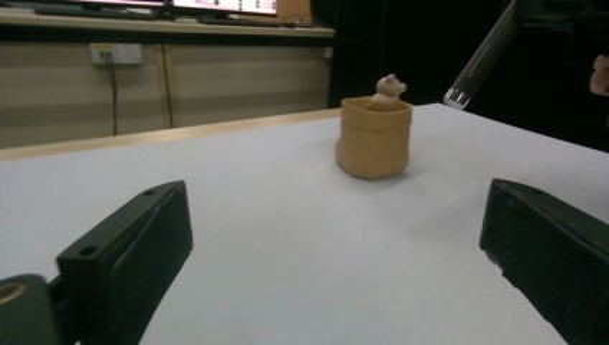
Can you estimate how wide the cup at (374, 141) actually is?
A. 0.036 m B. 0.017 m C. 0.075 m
C.

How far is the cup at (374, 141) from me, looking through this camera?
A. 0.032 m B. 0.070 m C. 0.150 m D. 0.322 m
D.

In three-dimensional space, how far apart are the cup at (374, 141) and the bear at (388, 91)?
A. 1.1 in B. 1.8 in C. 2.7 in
C.

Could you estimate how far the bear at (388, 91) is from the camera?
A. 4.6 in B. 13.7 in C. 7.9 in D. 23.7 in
B.

